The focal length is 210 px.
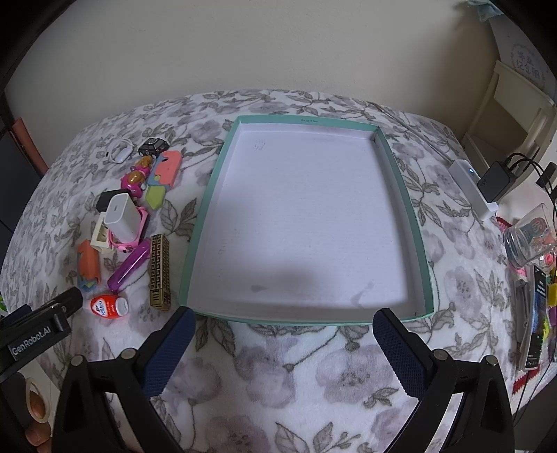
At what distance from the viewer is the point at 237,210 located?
239 millimetres

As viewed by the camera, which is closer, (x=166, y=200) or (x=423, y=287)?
(x=423, y=287)

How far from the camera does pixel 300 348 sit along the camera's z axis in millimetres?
174

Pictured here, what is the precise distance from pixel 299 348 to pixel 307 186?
18.3 cm

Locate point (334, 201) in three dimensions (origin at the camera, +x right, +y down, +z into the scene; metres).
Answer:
(0.061, -0.052, 0.243)

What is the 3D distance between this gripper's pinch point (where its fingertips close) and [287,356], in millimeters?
74

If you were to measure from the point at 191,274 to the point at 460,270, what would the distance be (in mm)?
311

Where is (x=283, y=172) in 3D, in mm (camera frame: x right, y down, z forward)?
(1, -94, 266)

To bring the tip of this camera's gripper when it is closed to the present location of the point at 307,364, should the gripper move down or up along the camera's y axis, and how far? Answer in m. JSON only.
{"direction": "down", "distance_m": 0.068}

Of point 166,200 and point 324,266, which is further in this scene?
point 166,200

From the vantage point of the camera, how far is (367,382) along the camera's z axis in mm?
156

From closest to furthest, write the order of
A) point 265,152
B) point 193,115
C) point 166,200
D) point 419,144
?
point 166,200, point 265,152, point 419,144, point 193,115

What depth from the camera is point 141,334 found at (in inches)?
6.89

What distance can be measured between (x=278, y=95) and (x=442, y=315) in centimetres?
49.2

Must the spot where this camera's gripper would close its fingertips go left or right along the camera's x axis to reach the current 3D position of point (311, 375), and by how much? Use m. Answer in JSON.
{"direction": "right", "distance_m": 0.024}

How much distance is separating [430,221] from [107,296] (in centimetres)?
40.4

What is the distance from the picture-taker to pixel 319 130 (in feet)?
1.000

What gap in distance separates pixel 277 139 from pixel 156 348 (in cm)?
31.2

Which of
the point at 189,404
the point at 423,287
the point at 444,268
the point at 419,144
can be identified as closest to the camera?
the point at 189,404

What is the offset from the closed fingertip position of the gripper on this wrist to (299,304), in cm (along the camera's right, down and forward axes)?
(1.4, 1.7, 6.2)

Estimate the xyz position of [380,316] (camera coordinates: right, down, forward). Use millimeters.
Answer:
(49, 35, 95)

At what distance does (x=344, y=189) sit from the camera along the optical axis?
253mm

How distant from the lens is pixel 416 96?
0.354m

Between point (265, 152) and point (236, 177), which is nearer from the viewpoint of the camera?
point (236, 177)

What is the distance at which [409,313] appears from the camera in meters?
0.182

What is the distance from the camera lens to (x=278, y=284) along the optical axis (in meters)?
0.200

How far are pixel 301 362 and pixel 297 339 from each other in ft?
0.071
